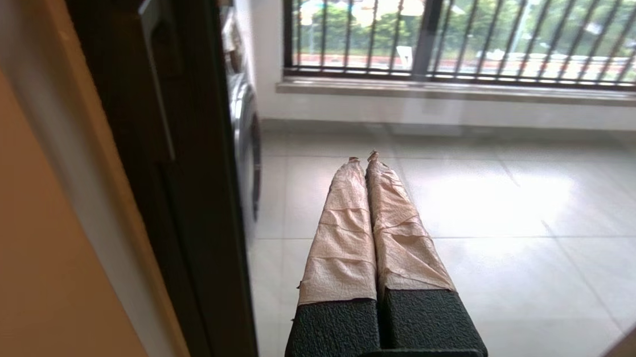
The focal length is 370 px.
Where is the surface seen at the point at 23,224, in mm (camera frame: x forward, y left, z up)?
(260, 201, -32)

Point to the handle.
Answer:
(157, 80)

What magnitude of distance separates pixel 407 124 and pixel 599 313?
1.247 metres

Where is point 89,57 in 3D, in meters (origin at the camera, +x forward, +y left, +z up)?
(0.270, 0.161, 0.085)

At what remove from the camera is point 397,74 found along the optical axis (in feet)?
6.925

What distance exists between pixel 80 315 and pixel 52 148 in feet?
0.585

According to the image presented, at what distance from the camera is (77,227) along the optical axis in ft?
0.889

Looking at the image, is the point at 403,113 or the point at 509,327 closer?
the point at 509,327

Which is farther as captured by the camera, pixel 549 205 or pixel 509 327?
pixel 549 205

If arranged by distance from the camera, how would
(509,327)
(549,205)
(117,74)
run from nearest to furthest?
(117,74), (509,327), (549,205)

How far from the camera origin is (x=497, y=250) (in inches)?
58.80

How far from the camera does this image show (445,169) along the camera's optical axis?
1847 mm

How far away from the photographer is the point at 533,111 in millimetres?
2142

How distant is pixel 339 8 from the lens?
189.2cm

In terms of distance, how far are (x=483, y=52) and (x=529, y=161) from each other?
26.22 inches

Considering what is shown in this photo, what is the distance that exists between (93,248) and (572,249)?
5.875 ft

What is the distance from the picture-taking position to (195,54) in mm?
291

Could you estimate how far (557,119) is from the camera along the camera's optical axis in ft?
7.205
